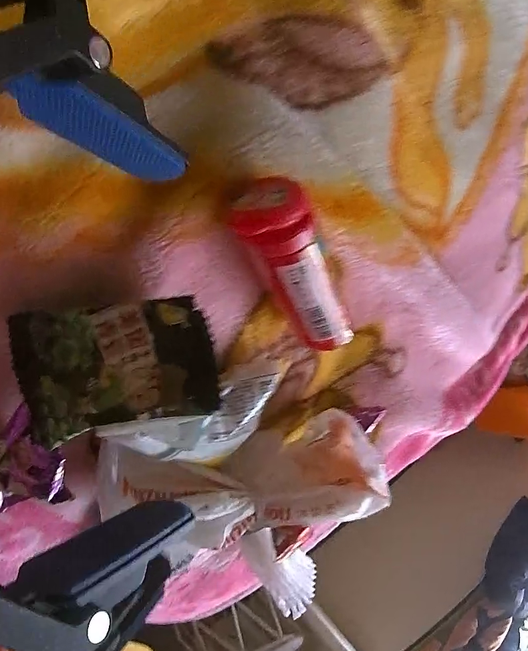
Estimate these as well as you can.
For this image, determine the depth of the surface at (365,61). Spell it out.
Fifteen centimetres.
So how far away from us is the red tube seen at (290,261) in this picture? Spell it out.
Fifteen centimetres.
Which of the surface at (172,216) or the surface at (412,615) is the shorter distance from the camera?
The surface at (172,216).
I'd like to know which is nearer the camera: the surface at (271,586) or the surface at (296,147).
The surface at (296,147).
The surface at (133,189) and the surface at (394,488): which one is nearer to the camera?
The surface at (133,189).
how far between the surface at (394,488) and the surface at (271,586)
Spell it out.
One hundred forty-two centimetres.
